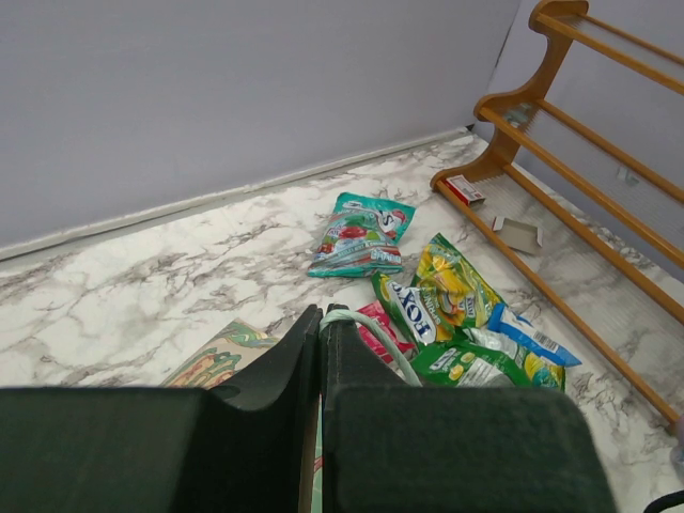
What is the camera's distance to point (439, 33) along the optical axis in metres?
0.721

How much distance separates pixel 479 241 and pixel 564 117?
0.772ft

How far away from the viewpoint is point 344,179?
0.744 meters

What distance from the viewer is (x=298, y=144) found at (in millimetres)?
711

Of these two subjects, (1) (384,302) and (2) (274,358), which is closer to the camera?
(2) (274,358)

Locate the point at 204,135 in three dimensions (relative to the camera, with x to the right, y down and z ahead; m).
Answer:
(-0.203, -0.183, 0.600)

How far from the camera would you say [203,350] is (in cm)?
32.5

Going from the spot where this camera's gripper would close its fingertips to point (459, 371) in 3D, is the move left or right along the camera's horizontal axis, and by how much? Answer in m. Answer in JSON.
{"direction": "right", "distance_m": 0.128}

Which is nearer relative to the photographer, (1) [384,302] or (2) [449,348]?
(2) [449,348]

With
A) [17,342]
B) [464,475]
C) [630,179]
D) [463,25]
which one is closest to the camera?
[464,475]

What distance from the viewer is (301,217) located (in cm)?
66.0

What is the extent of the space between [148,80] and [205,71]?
73 mm

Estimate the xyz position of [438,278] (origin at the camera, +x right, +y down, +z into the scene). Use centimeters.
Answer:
(11.9, 2.1, 53.9)

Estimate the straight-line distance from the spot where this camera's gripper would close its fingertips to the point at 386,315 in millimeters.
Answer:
391

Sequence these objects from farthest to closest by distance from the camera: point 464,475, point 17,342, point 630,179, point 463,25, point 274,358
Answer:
point 463,25 → point 630,179 → point 17,342 → point 274,358 → point 464,475

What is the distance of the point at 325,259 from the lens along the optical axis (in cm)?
57.6

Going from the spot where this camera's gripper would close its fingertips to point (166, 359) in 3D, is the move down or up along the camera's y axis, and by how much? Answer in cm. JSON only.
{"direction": "down", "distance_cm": 9.1}

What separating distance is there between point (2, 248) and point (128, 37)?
318mm

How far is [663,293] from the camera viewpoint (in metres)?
0.620

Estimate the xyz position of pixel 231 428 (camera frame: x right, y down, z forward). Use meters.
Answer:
(-0.011, 0.016, 0.039)

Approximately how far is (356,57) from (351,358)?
0.662 metres

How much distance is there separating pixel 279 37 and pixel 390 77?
23.3cm

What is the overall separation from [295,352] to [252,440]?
0.170 feet

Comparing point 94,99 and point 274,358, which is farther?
point 94,99

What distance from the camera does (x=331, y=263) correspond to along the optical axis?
0.576 m

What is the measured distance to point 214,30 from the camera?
0.510 meters

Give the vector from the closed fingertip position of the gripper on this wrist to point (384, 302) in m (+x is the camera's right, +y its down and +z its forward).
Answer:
(0.056, 0.034, 0.386)
